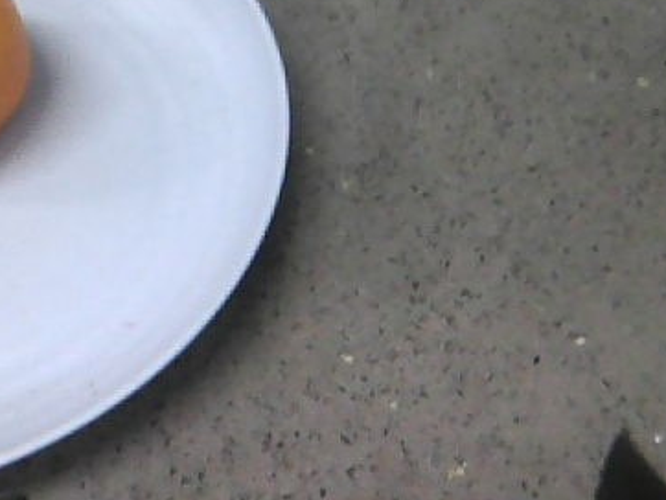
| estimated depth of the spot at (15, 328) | 9.8 inches. |
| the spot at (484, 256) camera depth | 10.9 inches. |
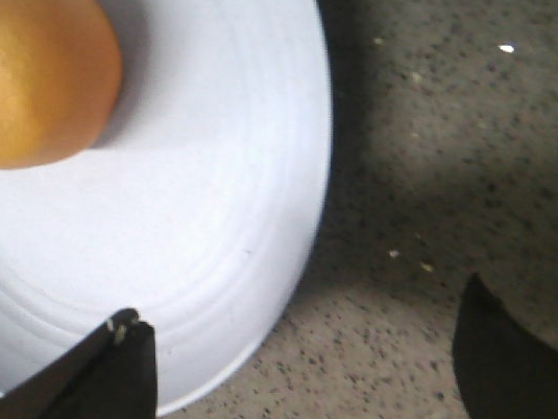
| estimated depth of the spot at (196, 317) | 7.7 inches. |
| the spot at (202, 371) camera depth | 6.9 inches. |
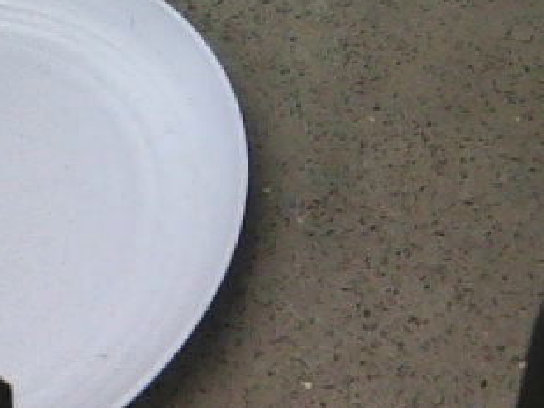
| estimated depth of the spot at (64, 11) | 13.1 inches. |
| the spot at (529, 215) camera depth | 12.2 inches. |
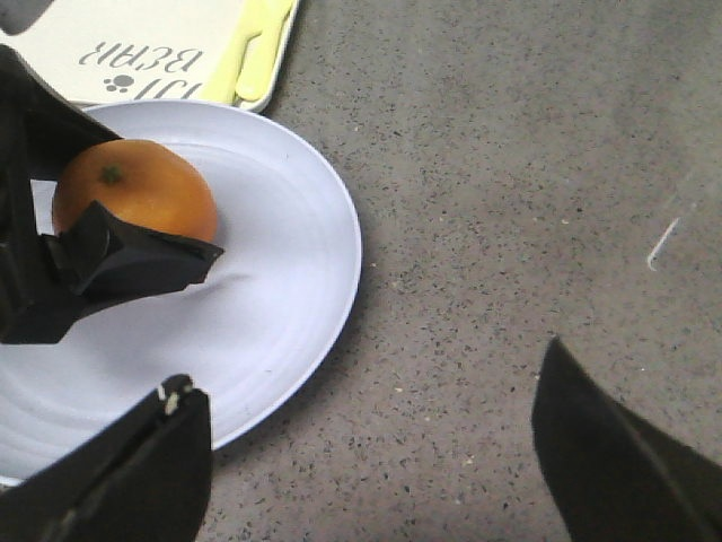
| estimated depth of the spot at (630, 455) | 3.1 inches. |
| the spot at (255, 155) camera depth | 13.1 inches. |
